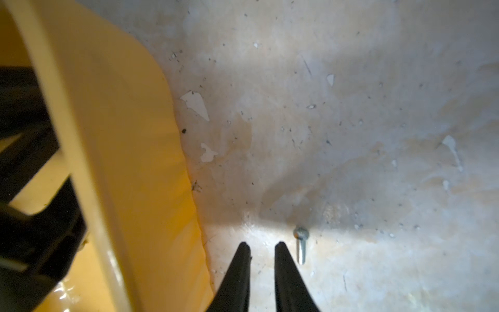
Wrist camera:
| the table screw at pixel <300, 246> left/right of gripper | right |
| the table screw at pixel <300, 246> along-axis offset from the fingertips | 1.5 cm |
